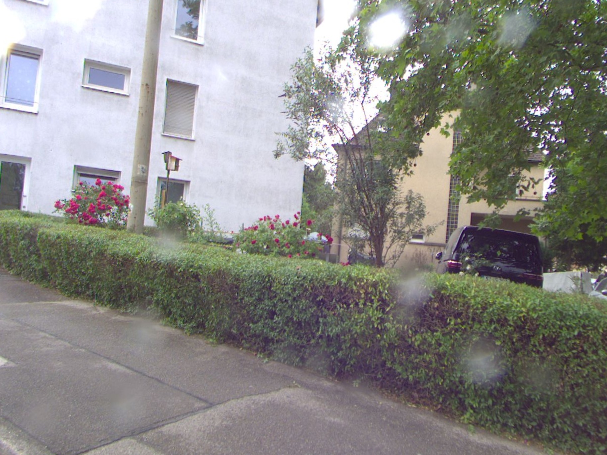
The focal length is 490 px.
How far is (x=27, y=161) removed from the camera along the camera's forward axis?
13134 mm

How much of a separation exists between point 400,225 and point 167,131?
930 cm

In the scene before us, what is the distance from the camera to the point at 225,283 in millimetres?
5564

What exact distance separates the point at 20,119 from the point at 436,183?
19.6 metres

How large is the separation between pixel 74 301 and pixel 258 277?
4.00 m

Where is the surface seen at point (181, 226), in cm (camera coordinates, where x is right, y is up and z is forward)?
(-215, 2, 878)

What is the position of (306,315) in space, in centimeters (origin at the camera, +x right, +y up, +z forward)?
(3, -85, 488)

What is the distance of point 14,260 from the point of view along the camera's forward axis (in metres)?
9.30

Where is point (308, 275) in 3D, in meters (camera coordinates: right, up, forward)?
(0.05, -0.46, 4.90)

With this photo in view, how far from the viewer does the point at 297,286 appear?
4895 mm

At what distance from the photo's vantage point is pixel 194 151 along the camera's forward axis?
14.4m

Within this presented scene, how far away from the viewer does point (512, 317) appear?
361 cm

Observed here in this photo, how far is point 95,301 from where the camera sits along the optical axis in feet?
24.7

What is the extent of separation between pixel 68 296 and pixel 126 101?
24.4 ft

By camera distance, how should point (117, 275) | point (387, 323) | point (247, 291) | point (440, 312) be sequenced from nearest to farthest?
point (440, 312), point (387, 323), point (247, 291), point (117, 275)

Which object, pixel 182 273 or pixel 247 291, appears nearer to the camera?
pixel 247 291

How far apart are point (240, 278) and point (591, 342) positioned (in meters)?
3.38

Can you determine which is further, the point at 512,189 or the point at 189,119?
the point at 189,119

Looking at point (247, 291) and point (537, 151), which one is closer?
point (247, 291)

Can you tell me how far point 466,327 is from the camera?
3.90 metres

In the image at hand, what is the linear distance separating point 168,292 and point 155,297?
0.29m

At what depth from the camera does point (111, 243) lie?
708 cm

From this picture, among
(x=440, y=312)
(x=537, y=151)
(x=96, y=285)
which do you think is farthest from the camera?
(x=537, y=151)
